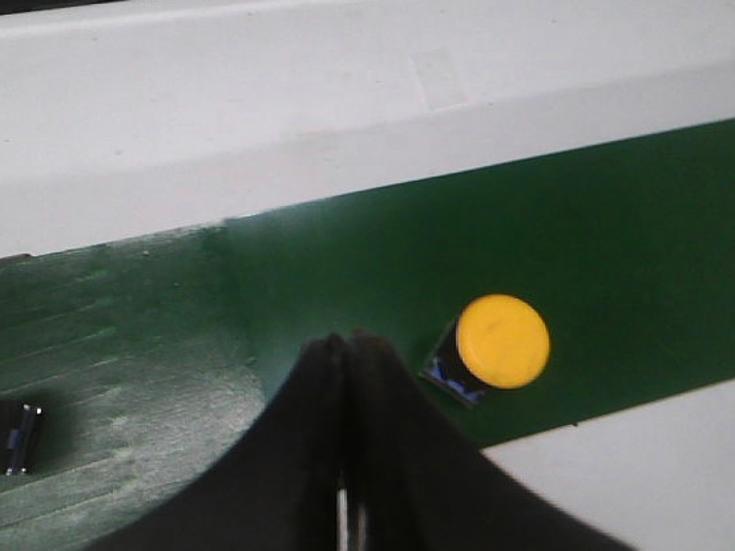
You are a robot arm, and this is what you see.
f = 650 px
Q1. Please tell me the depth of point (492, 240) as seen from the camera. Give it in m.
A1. about 0.358 meters

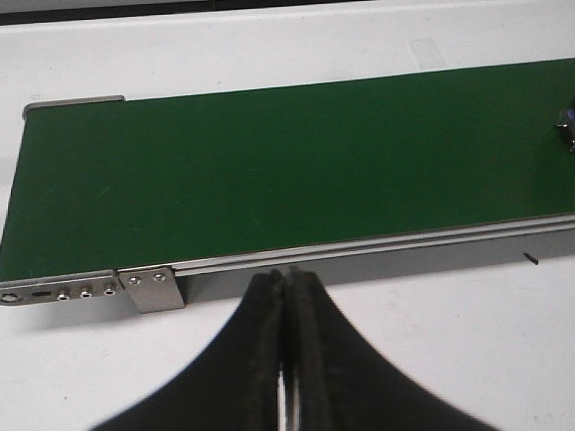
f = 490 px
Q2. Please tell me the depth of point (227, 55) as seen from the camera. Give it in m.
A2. about 0.518 meters

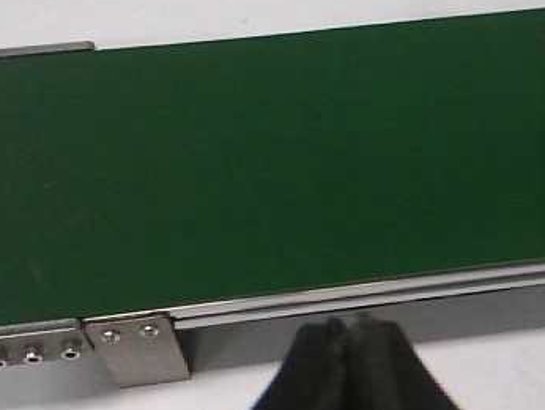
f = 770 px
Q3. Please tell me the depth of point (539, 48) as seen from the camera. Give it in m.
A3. about 0.382 meters

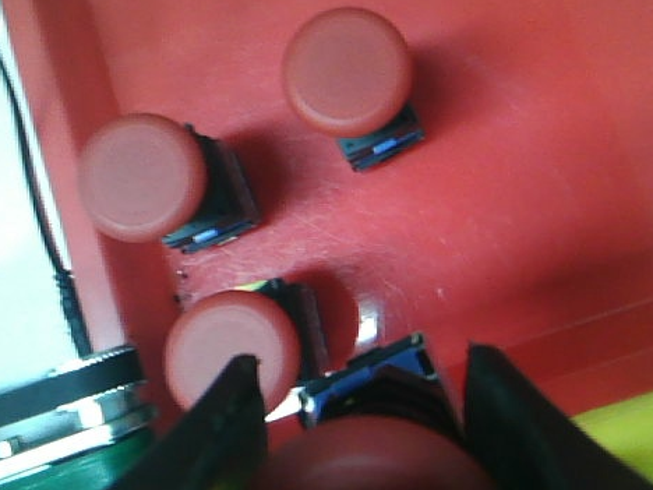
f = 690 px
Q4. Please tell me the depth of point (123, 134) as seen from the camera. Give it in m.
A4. about 0.204 meters

